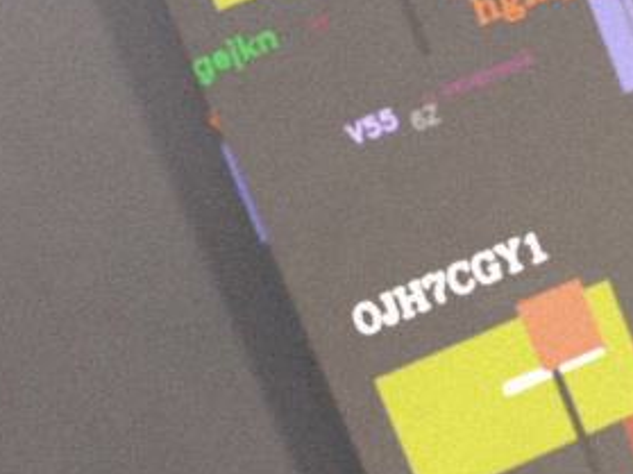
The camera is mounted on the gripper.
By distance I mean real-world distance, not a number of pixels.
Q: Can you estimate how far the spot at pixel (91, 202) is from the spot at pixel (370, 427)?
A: 0.060 m
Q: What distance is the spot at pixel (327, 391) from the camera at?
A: 0.220 m
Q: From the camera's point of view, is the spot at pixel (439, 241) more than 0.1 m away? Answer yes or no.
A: Yes
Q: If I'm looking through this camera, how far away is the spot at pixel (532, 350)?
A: 0.219 m
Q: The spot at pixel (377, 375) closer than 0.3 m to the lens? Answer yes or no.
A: Yes
